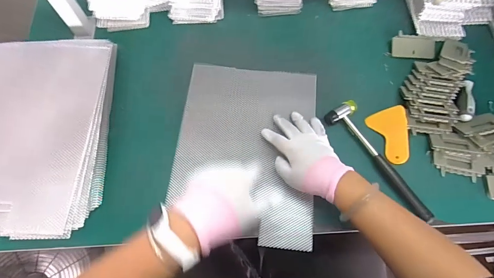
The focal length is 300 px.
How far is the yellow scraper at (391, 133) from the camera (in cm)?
54.6
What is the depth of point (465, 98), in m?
0.548
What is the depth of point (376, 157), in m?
0.513
